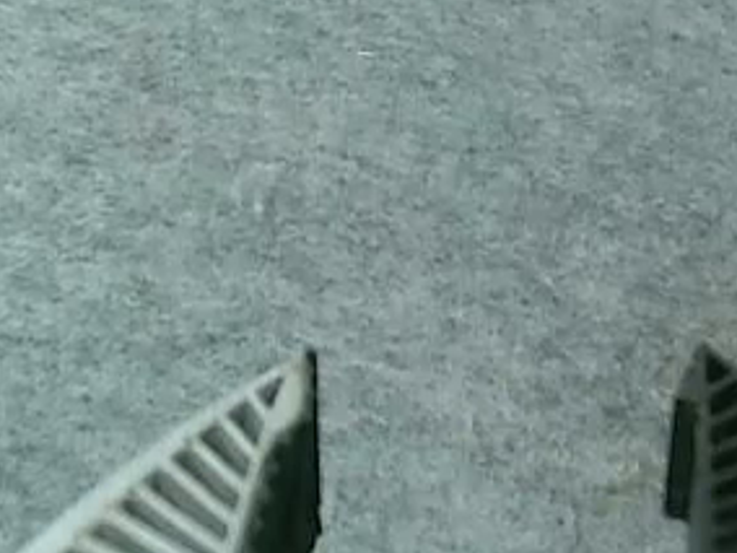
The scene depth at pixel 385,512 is 24.7 centimeters.
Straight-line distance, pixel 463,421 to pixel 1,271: 11.0 centimeters.
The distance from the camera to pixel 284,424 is 11.5 centimeters.
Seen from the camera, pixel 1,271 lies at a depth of 27.4 centimeters.
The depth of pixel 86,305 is 27.1 centimeters.
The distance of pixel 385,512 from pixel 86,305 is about 8.3 centimeters.
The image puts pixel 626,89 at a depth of 37.1 centimeters.
